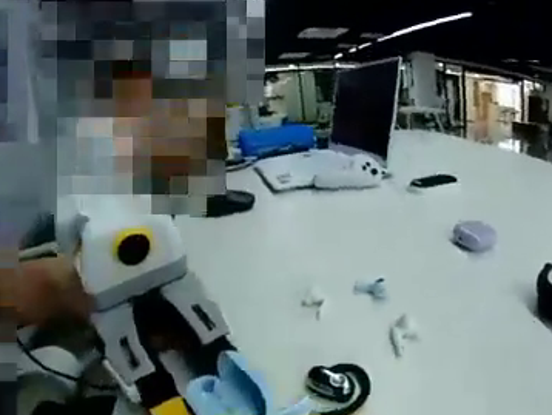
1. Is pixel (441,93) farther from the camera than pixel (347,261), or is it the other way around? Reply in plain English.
That's pixel (441,93).
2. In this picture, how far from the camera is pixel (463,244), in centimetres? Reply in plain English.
Maybe 34.1 cm.
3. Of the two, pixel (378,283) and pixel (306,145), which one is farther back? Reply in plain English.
Pixel (306,145) is farther.
